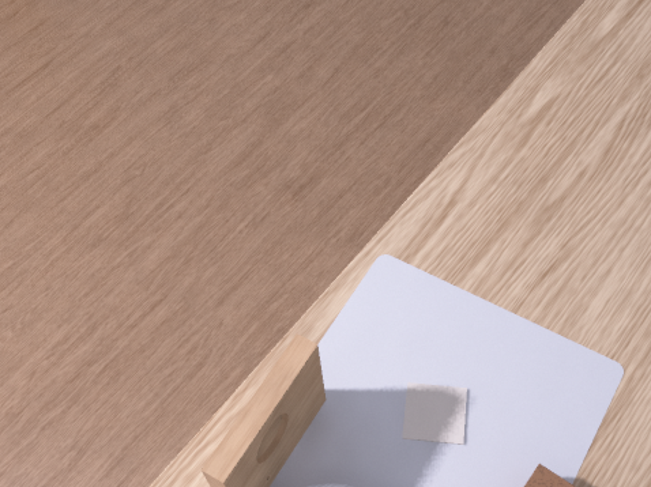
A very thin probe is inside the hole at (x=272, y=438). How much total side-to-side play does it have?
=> 5cm
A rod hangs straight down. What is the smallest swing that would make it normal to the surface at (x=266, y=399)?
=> 0°
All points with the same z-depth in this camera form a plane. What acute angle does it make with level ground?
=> 35°
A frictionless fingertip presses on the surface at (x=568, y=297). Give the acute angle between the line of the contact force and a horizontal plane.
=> 90°
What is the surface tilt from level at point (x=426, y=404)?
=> 0°
